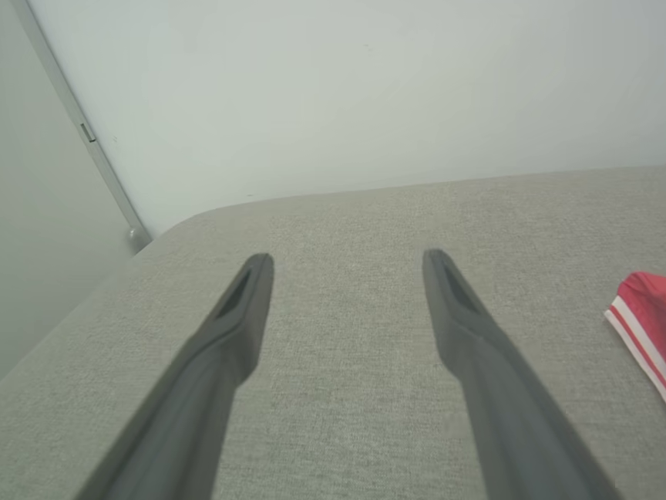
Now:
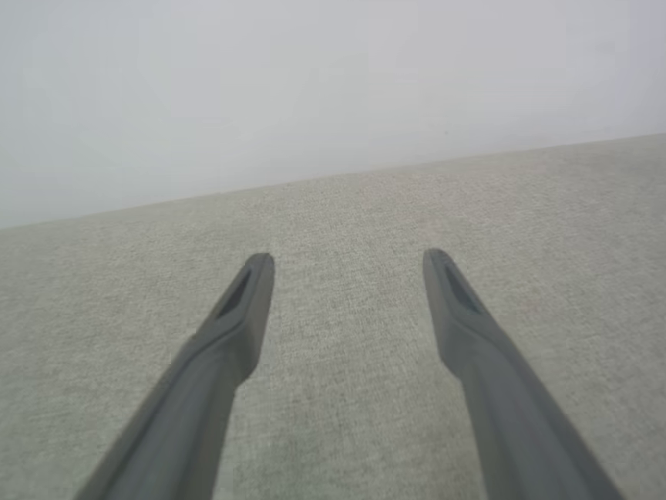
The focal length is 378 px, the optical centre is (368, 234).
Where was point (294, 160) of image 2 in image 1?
[501, 160]
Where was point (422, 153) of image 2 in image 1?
[617, 157]
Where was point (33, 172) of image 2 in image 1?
[319, 160]
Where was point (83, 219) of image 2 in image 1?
[378, 190]
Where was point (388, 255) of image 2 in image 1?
[603, 223]
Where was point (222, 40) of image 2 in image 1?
[462, 68]
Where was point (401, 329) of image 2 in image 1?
[617, 261]
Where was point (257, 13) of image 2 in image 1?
[491, 47]
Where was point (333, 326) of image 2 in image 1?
[571, 255]
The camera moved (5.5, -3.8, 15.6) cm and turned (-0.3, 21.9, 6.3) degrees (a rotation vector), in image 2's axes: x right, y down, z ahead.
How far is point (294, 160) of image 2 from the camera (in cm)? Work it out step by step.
In image 1: (501, 160)
Lens distortion: small
Corrected for the turn = (501, 160) rotated by (0.3, -21.9, -6.3) degrees = (343, 156)
Shift in x = 343 - 294 = 49 px
Pixels from centre = 343 - 368 = -25 px
Depth = (focal length * move right - pixels from centre * move ahead) / shift = (378 * 5.5 - (-25) * 15.6) / 49 = (2079 - (-390)) / 49 = 2469 / 49 = 50.4 cm
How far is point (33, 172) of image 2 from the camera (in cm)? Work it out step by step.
In image 1: (319, 160)
Lens distortion: too large to triangulate
Depth by eye: about 43.6 cm
